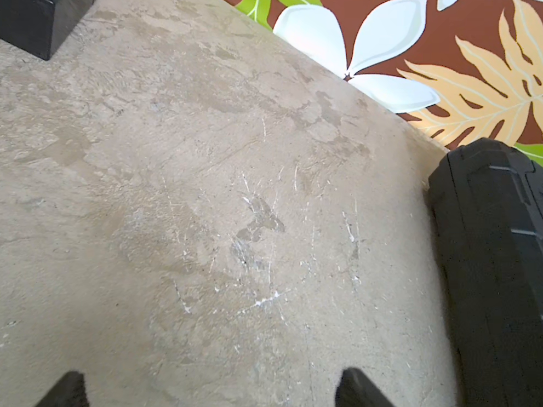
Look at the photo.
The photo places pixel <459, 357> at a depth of 31.0 cm.
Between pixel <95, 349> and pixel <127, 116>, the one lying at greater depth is pixel <127, 116>.
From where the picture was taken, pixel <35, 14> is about 20.7 cm away.
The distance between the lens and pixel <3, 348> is 14.8 cm.
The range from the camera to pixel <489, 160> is 35.7 cm.
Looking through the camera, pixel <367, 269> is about 30.5 cm away.
